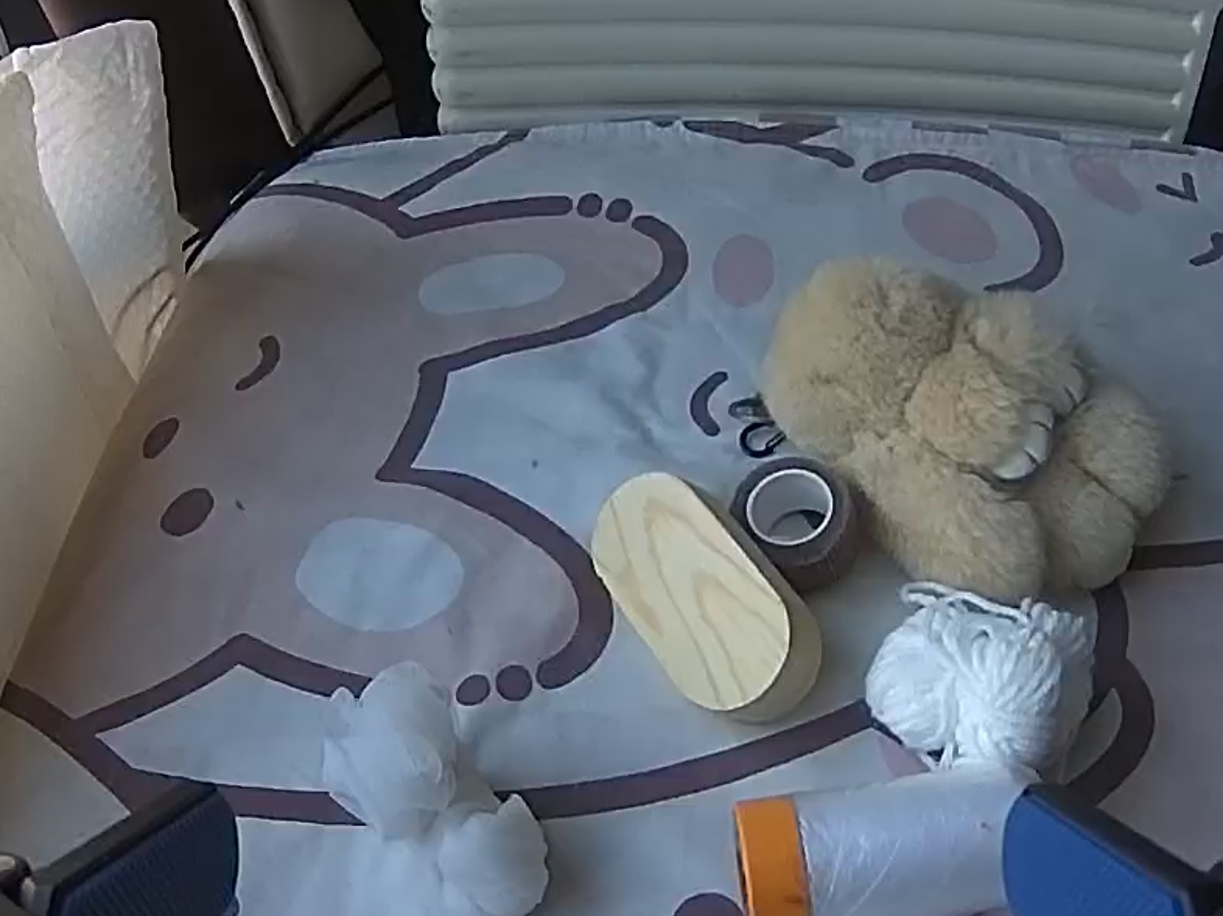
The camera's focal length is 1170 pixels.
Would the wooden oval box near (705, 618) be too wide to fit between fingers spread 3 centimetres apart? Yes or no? yes
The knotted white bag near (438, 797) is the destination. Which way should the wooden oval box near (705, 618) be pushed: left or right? left
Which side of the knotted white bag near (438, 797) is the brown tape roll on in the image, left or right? right
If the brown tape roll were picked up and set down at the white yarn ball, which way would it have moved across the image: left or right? right
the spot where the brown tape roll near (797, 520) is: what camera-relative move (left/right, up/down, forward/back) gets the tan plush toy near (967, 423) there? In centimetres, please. 5.2 centimetres to the left; 3.1 centimetres down; 2.8 centimetres forward
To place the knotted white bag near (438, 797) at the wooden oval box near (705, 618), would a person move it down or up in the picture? up
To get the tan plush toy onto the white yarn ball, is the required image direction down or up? down
